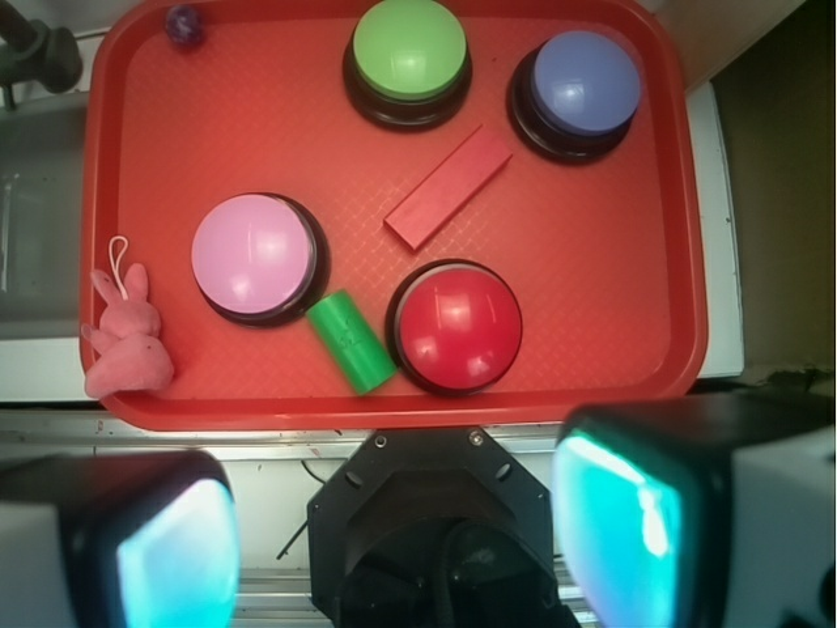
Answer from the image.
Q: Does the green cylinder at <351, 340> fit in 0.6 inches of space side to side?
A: no
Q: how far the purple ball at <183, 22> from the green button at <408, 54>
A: 6.3 inches
